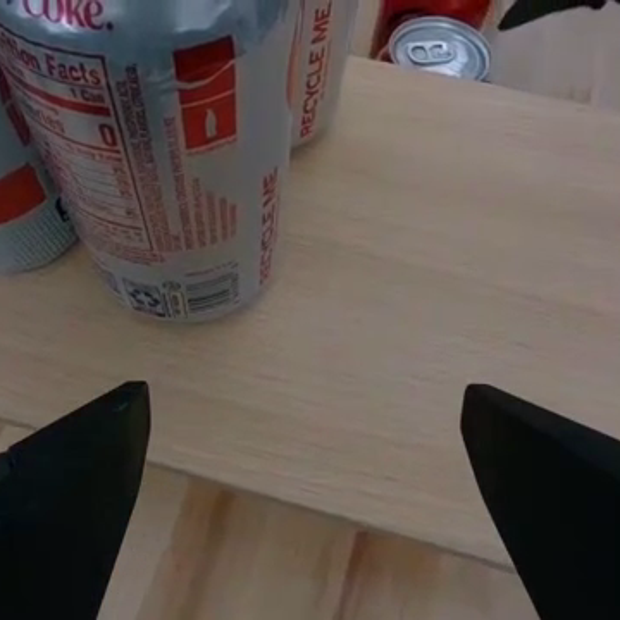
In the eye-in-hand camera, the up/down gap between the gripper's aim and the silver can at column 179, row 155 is 1.9 inches up.
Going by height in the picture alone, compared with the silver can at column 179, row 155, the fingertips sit lower.
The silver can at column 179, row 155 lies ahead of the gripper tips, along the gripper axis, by 0.8 inches.
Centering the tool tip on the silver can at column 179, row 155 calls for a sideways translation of 1.0 inches left.
